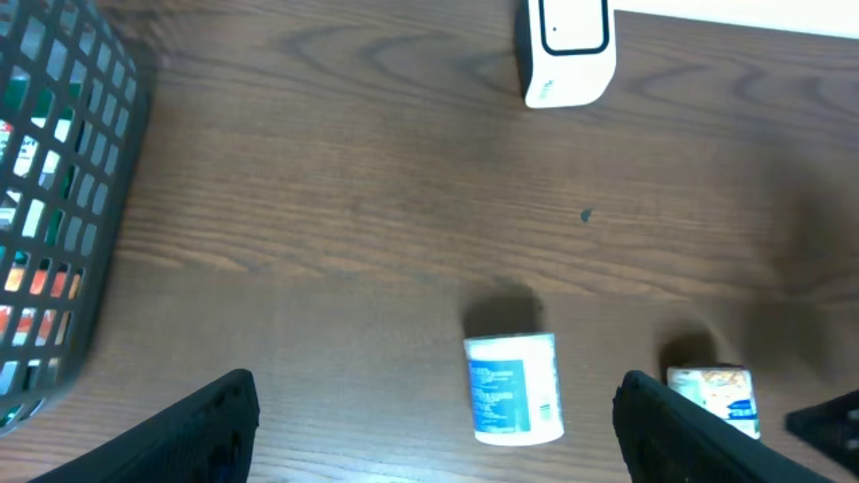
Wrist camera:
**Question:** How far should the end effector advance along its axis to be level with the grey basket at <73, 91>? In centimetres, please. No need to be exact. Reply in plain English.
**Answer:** The grey basket at <73, 91> lies ahead of the gripper tips, along the gripper axis, by 28 centimetres.

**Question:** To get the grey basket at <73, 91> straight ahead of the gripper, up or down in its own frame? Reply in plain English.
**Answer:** To aim directly at the grey basket at <73, 91>, the end effector must shift, in its own frame, up.

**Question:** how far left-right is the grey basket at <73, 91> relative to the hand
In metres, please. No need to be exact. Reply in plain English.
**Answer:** With respect to the gripper tips, the lateral displacement of the grey basket at <73, 91> is 0.28 metres to the left.

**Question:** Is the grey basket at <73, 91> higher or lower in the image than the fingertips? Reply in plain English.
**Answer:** The grey basket at <73, 91> is higher in the image.

